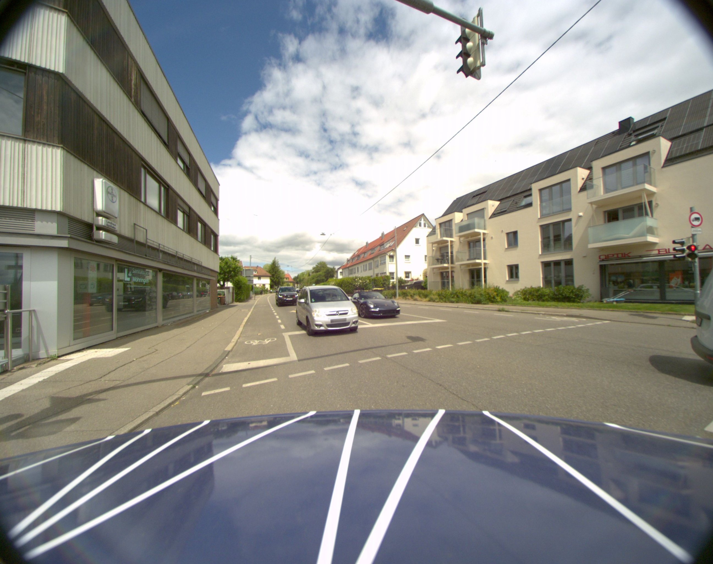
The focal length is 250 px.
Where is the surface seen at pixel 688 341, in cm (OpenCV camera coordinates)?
(461, 79, 349)

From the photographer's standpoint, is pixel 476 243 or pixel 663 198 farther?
pixel 476 243

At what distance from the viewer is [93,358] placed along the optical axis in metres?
5.88

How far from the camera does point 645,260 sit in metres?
13.5

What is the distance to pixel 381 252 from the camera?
47.6 meters

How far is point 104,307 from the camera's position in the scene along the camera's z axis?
6924mm

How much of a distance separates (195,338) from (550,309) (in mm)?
16984

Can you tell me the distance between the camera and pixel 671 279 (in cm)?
374

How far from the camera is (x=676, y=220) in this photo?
13.1 metres

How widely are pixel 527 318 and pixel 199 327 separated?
15.1m

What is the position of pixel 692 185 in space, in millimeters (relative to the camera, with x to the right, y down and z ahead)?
(16775, -4990, 12568)

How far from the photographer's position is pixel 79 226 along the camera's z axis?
232 inches

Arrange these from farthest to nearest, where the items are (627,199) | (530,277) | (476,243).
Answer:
(476,243), (530,277), (627,199)

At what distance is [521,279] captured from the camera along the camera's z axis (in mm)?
20172

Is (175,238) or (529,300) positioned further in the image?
(529,300)

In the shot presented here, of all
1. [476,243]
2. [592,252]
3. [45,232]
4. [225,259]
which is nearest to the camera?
[45,232]

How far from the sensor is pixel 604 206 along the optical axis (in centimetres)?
1558

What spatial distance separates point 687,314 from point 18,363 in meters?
11.5

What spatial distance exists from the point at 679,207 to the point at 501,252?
32.1 feet

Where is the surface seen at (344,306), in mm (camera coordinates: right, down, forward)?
(-434, 743, 8381)

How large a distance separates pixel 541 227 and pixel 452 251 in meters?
8.71

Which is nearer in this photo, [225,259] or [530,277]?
[530,277]

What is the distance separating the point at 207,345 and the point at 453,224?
25.2 m
